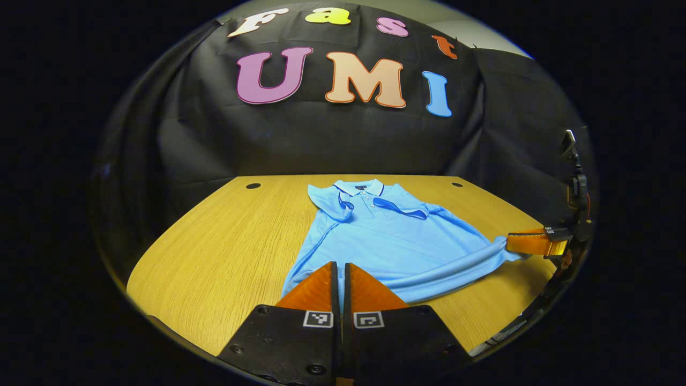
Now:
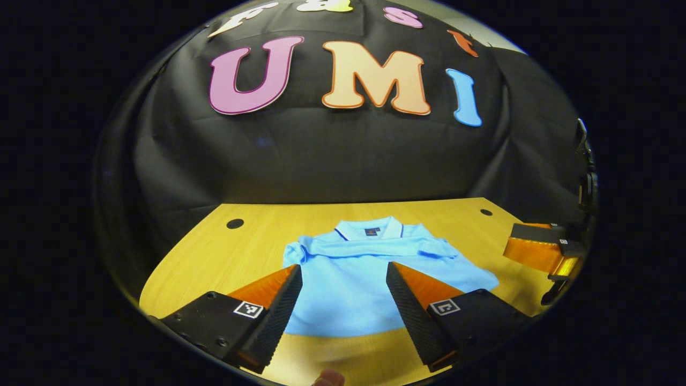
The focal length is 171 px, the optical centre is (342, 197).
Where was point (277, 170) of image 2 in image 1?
[288, 147]
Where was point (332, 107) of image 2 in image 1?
[332, 101]
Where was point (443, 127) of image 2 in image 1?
[417, 117]
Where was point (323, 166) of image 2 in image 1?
[324, 145]
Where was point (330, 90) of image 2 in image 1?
[331, 89]
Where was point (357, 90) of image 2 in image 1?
[350, 90]
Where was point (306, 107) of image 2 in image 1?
[313, 101]
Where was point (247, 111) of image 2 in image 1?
[269, 102]
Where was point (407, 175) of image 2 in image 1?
[387, 153]
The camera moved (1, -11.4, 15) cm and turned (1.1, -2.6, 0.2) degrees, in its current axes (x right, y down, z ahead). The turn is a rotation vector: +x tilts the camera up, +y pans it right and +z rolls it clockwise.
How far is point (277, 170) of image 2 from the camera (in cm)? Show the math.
Same point in image 1: (288, 147)
Lens distortion: too large to triangulate
Depth by eye ≈ 47.0 cm
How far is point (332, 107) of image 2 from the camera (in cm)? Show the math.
Same point in image 1: (332, 101)
Lens distortion: too large to triangulate
Depth by eye ≈ 40.8 cm
